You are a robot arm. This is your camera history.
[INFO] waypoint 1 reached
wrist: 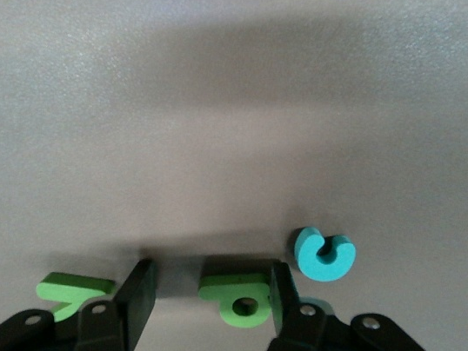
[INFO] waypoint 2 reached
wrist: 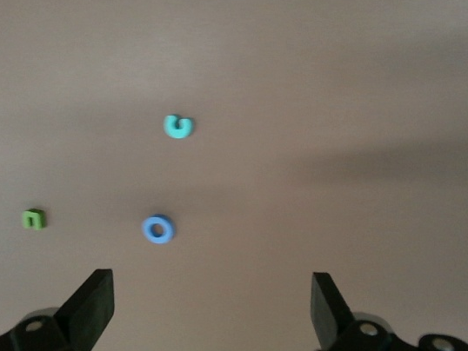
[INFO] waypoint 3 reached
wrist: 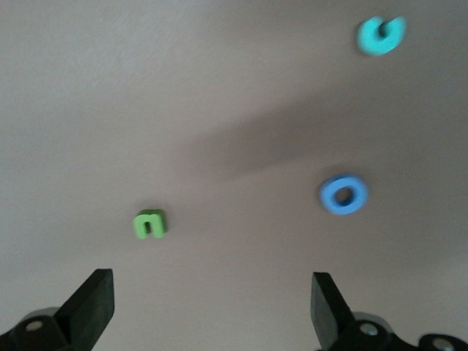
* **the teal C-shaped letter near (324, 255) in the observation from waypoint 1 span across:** 0.026 m
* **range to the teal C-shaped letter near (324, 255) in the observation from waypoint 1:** 0.152 m
